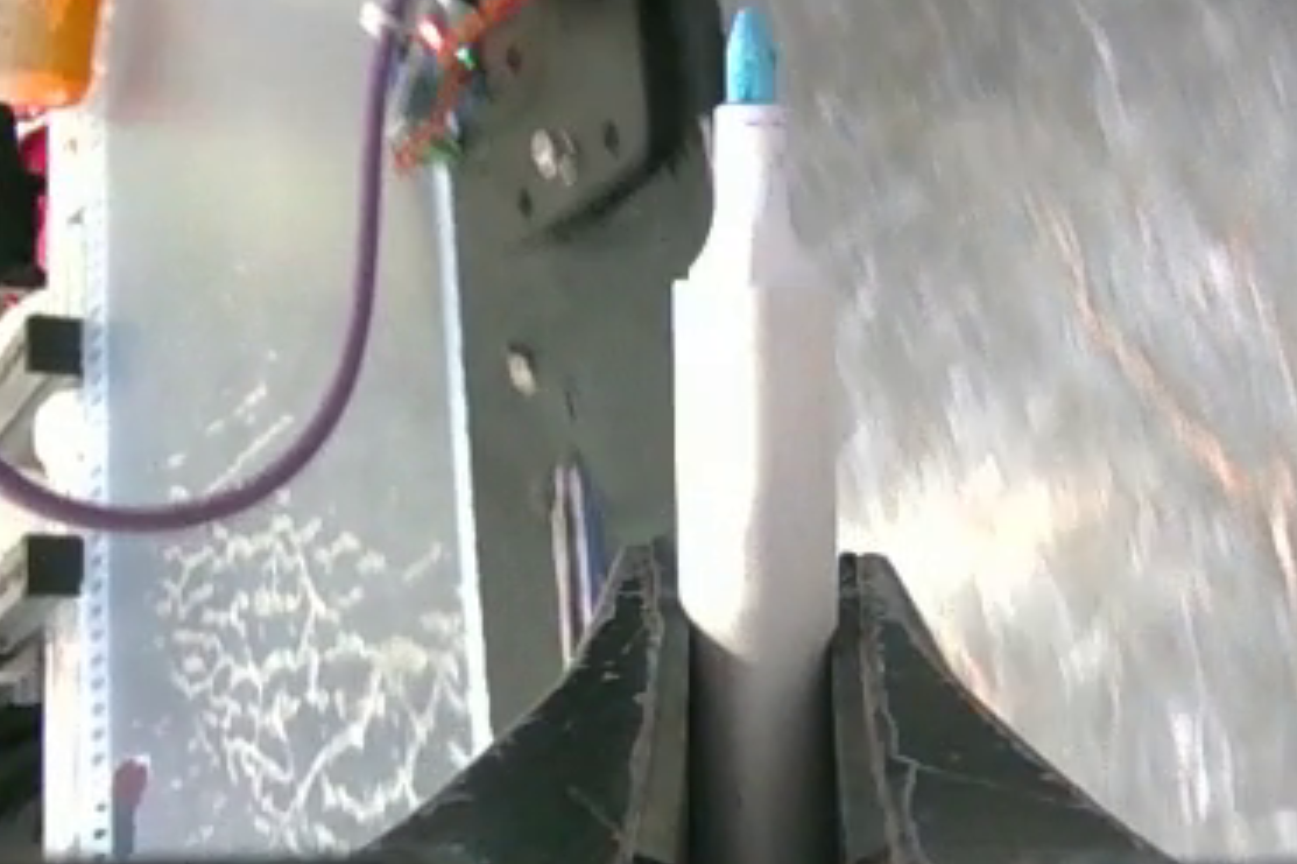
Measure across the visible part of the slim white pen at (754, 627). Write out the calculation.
Real size ≈ 1.1 cm
Opposite edges: (692, 629), (832, 626)
Size in the image = sqrt((832 - 692)^2 + (629 - 626)^2) = 140 px
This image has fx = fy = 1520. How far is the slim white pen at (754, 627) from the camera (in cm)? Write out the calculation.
Distance from the camera = focal length * real size / size in the image = 1520 * 1.1 / 140 = 11.9 cm
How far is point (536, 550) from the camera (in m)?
0.369
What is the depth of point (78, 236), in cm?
75.6
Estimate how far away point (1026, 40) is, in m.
0.259
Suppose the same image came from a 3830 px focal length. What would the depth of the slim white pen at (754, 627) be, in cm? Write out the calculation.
Distance from the camera = focal length * real size / size in the image = 3830 * 1.1 / 140 = 30.1 cm
